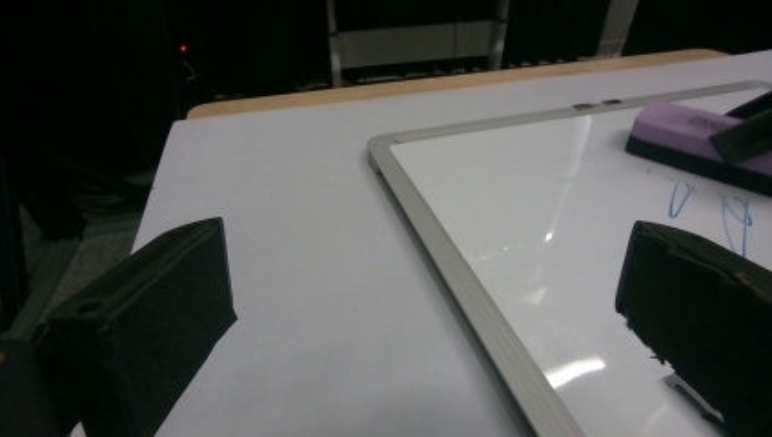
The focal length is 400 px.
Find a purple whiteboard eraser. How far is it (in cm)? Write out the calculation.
Pixel: (674, 128)
Endpoints: (697, 174), (715, 114)
Span in pixels = √((715 − 697)² + (174 − 114)²) = 63 px
True span ≈ 4.7 cm
Distance from the camera = focal length × true span / span in pixels = 400 × 4.7 / 63 = 29.8 cm
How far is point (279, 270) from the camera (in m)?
0.228
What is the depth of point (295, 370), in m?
0.178
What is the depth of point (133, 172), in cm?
145.9
